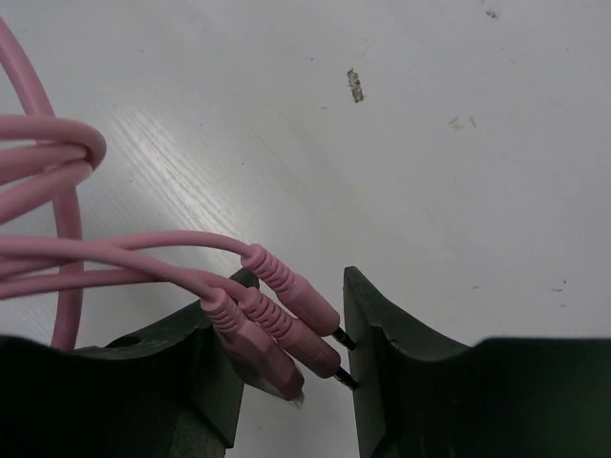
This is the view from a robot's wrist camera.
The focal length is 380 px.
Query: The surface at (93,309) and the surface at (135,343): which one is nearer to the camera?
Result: The surface at (135,343) is closer.
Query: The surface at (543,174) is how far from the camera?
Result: Its depth is about 0.35 metres.
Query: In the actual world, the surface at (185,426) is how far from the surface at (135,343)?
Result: That's roughly 0.02 metres.
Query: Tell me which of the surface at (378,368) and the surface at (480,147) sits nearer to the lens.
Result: Looks like the surface at (378,368).
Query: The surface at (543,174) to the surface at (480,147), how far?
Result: About 0.07 metres, straight-line.
